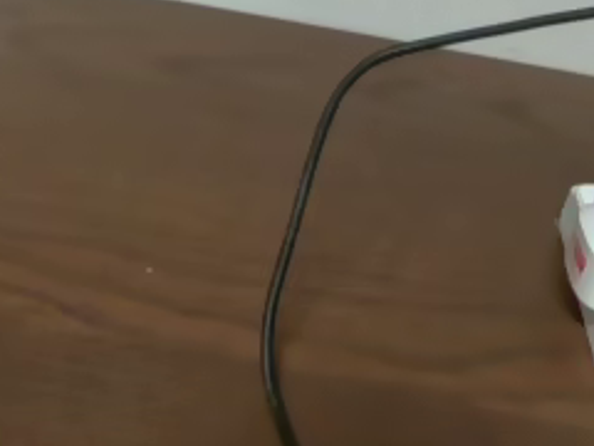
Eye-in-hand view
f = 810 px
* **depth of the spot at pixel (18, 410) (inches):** 12.0
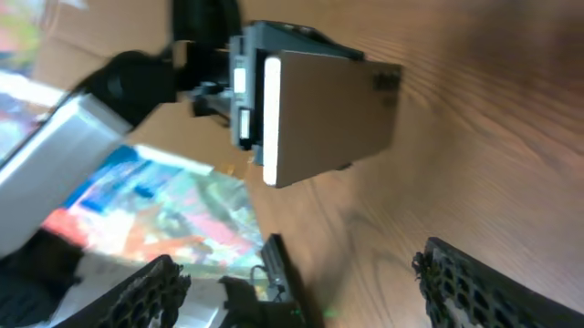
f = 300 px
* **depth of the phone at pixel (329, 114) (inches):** 7.7
